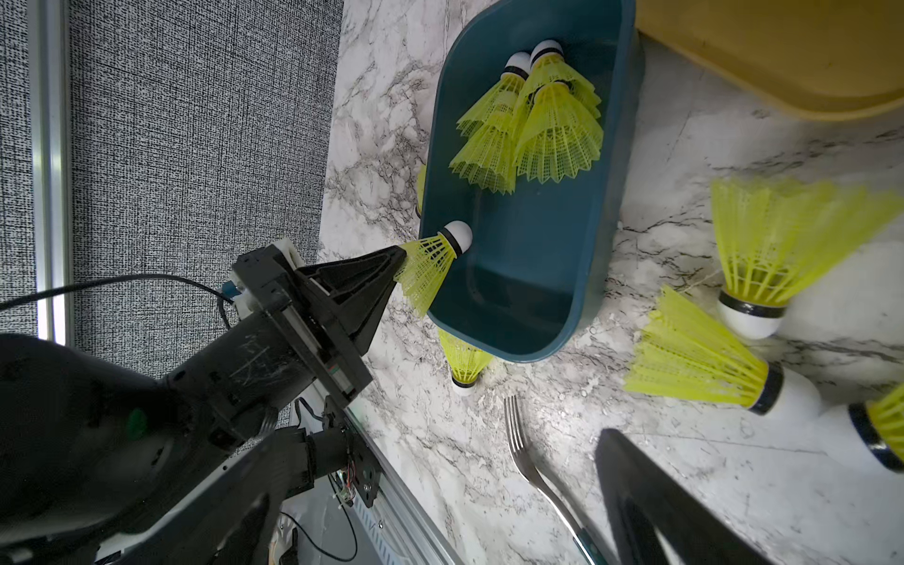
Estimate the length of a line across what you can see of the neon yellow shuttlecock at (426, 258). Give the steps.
Real size ≈ 6.9 cm
Endpoints: (403, 293), (450, 222)
Apparent size = √((450 − 403)² + (293 − 222)²) = 85 px
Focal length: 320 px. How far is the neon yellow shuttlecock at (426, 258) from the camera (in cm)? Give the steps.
Distance = focal length × real size / apparent size = 320 × 6.9 / 85 = 26.0 cm
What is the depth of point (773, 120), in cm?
17.6
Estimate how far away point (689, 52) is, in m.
0.195
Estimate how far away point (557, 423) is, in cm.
26.6
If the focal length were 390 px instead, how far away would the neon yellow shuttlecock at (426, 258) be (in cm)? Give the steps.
Distance = focal length × real size / apparent size = 390 × 6.9 / 85 = 31.7 cm
